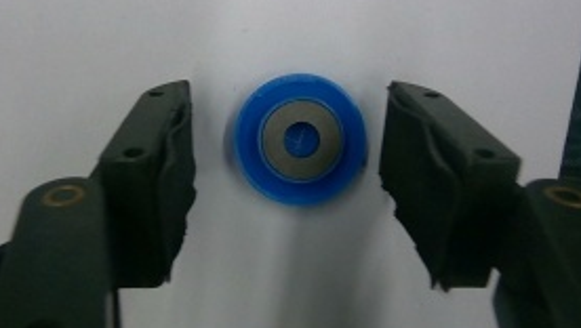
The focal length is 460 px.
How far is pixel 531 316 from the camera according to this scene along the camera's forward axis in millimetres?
59

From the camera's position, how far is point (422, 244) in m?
0.078

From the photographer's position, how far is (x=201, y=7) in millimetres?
103

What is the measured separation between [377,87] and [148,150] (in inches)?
2.50

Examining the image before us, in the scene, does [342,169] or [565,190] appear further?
[342,169]

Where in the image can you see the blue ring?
[299, 139]

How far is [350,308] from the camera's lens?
114 mm

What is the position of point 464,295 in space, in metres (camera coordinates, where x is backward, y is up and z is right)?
(-0.118, -0.032, 0.043)

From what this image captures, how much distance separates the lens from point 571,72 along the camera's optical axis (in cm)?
11.6

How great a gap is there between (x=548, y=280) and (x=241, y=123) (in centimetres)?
6.6

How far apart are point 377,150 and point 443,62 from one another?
2.7cm

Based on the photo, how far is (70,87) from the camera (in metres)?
0.101

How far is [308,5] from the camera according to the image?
4.18 inches

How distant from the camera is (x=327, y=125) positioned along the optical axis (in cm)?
10.1

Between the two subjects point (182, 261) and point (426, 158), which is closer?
point (426, 158)

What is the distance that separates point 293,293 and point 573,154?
0.116 m

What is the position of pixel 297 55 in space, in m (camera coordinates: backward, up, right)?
(-0.107, 0.026, 0.002)
